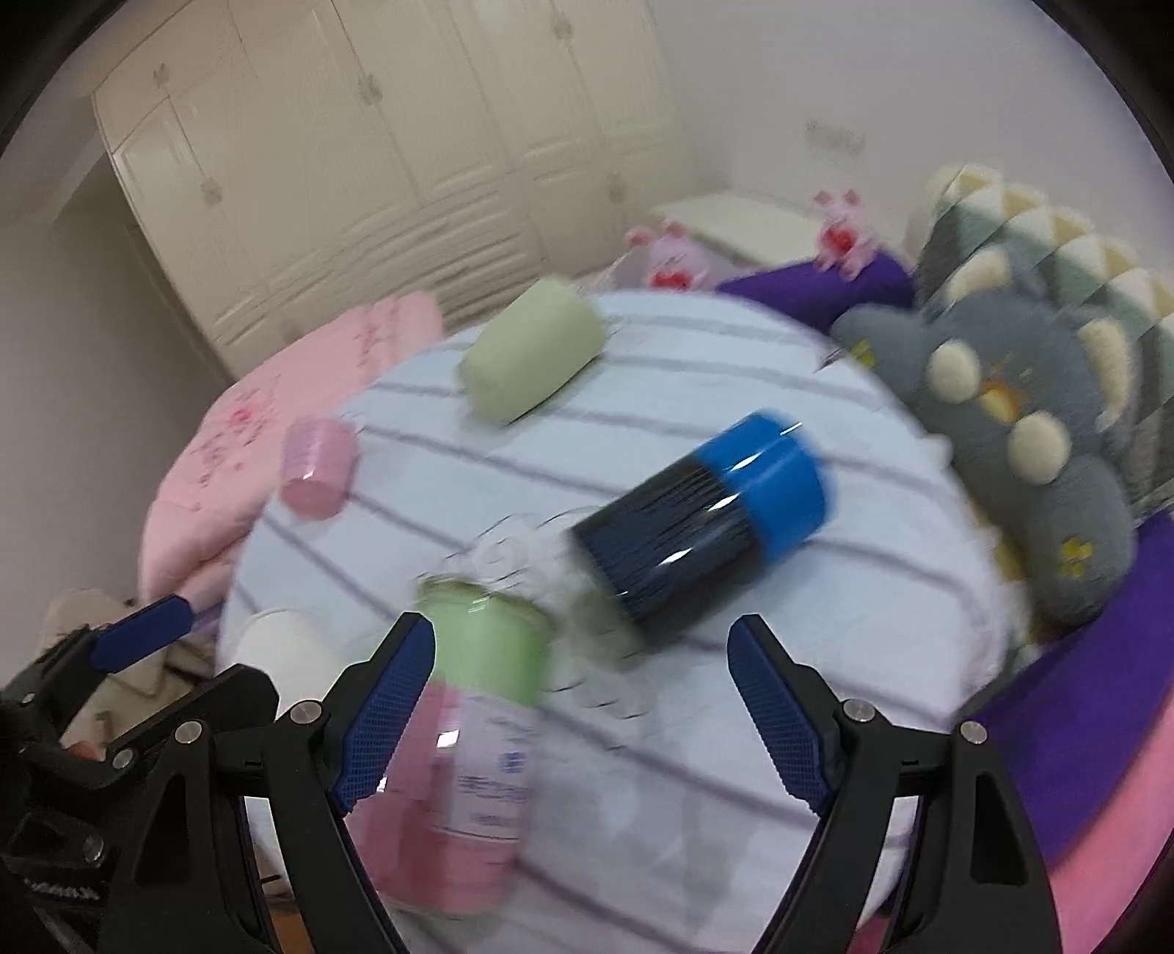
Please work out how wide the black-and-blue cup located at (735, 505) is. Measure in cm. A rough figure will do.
6 cm.
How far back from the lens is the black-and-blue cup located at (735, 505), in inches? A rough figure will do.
7 in.
